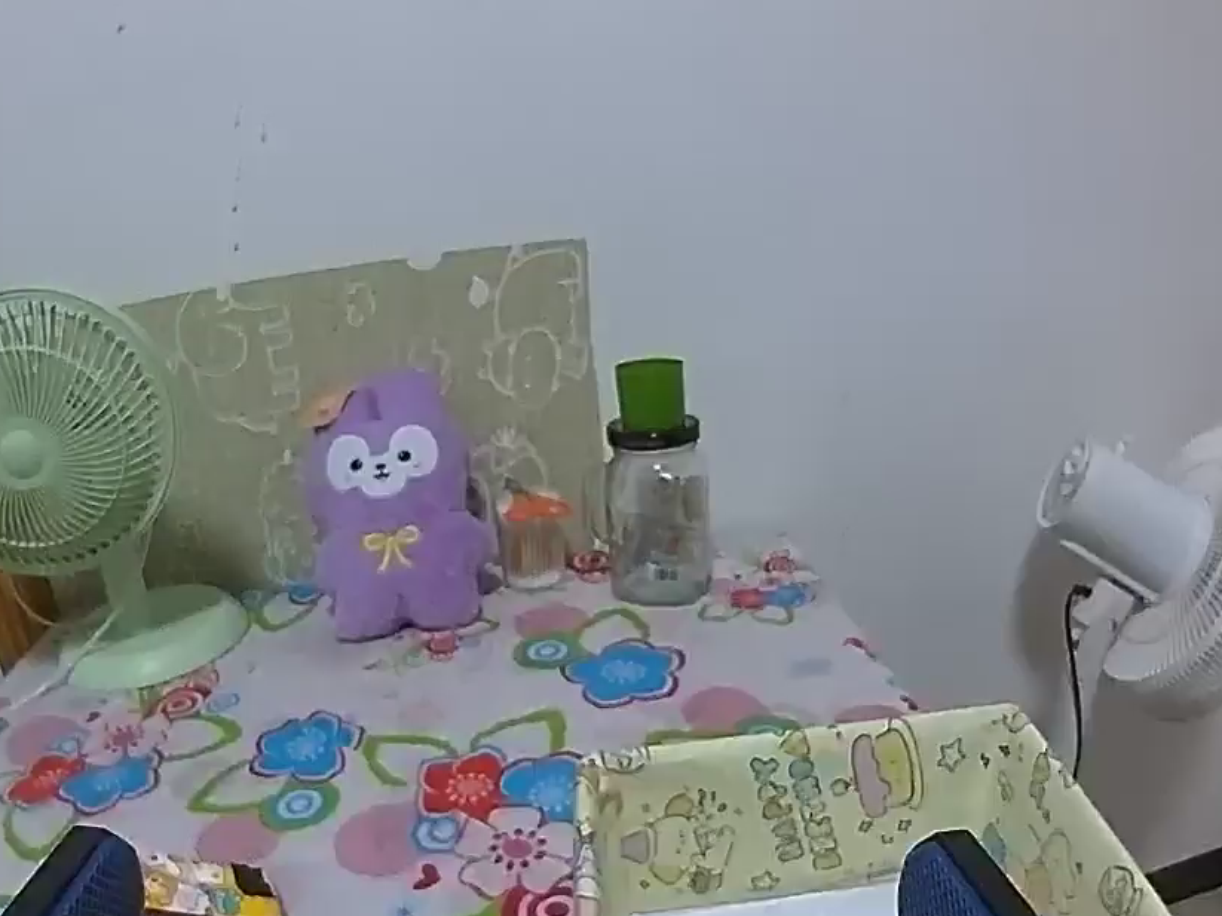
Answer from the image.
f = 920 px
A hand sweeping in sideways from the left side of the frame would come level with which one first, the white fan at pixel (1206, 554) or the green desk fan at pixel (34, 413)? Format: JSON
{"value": "the green desk fan"}
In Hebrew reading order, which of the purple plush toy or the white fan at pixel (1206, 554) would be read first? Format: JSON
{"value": "the white fan"}
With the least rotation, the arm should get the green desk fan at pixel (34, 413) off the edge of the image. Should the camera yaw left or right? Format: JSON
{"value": "right"}
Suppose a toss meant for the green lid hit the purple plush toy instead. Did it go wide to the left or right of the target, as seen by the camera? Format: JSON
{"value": "left"}
